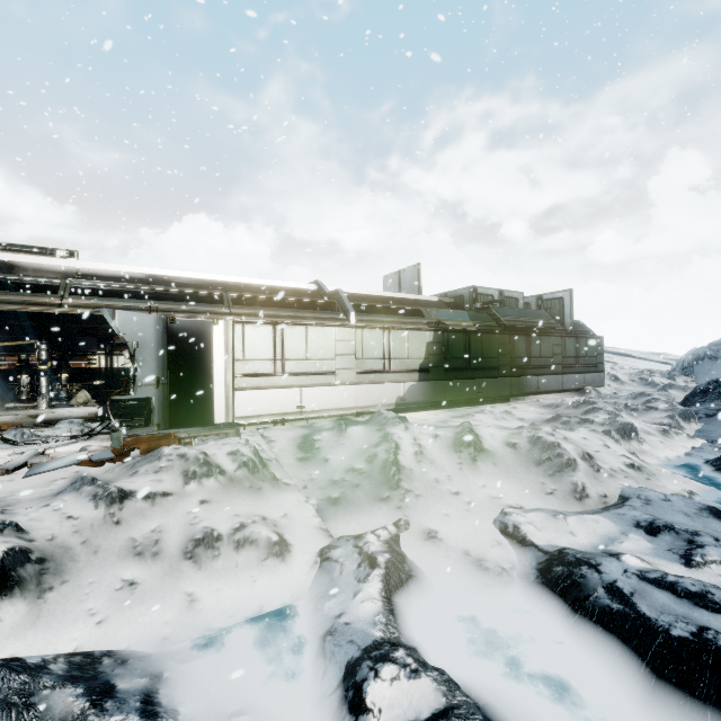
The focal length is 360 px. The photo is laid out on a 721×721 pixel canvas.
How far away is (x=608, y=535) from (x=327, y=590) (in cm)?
424

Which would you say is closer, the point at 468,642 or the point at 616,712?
the point at 616,712

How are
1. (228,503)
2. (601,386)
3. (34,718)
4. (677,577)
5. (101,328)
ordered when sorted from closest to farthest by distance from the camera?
(34,718) < (677,577) < (228,503) < (101,328) < (601,386)

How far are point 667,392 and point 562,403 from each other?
6.32m

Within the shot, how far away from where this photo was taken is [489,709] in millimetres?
2855

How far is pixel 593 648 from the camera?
11.6 ft

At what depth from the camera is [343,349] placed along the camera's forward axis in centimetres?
1096

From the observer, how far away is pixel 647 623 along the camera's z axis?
3438 millimetres

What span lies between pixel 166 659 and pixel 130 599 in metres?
0.92

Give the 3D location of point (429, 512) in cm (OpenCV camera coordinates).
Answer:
(115, 251, 597)

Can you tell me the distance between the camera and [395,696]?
273 centimetres

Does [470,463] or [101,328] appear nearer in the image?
[470,463]

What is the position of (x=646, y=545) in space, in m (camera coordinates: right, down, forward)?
(3.96, 2.57, 5.00)

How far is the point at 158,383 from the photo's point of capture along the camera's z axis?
8445 millimetres

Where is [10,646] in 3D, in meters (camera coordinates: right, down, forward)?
(-3.27, 2.67, 3.37)

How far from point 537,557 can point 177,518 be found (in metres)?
4.98

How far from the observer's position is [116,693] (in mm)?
2865

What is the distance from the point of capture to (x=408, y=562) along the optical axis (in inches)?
190

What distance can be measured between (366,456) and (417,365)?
5.62 m

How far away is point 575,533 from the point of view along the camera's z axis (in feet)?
17.9

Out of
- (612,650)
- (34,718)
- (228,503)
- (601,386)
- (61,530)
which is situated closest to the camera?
(34,718)

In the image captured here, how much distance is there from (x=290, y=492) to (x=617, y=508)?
223 inches
